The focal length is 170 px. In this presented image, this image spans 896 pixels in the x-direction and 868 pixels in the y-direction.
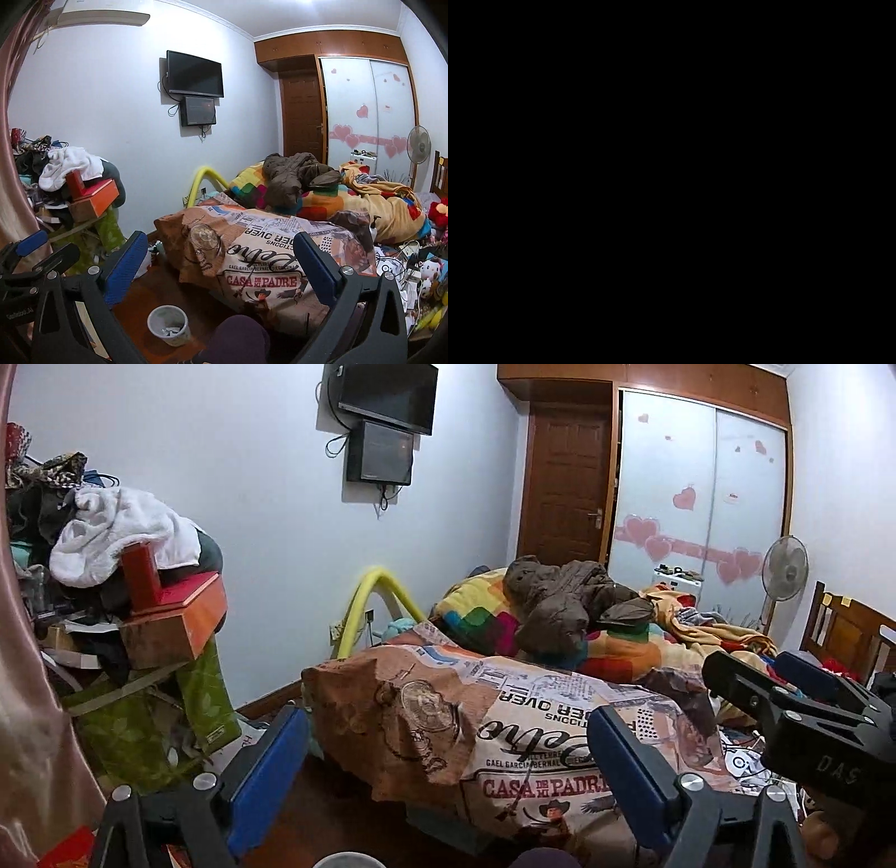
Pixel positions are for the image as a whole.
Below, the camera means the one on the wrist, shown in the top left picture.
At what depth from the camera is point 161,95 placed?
51.25 inches

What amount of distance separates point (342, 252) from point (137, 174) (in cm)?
141.5

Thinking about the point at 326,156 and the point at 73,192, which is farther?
the point at 326,156

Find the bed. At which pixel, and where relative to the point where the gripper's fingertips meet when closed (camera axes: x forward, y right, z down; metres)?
[260, 269], offset (0.419, 0.148, 0.260)

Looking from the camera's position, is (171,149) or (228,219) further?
(171,149)

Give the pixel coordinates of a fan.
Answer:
[418, 146]

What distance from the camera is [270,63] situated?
90.76 inches

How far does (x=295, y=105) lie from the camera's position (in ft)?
8.894

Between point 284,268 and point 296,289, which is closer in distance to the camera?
point 296,289

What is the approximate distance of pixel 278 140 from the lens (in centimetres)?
312.4

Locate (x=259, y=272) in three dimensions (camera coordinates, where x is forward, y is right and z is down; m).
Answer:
(0.541, 0.144, 0.309)

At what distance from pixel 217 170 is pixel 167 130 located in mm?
768

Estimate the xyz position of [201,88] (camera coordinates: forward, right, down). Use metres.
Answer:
(1.492, -0.168, -0.949)

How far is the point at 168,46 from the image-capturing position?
1200 mm

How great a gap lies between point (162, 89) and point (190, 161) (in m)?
0.755

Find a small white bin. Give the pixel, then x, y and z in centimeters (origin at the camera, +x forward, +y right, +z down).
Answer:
[168, 325], at (65.6, -26.3, 73.2)

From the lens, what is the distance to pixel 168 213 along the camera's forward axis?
1565mm

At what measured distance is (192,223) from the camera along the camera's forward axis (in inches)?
29.76

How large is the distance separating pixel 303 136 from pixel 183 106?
7.643 ft

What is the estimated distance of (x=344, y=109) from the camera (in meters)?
1.698

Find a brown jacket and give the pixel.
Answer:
(294, 174)
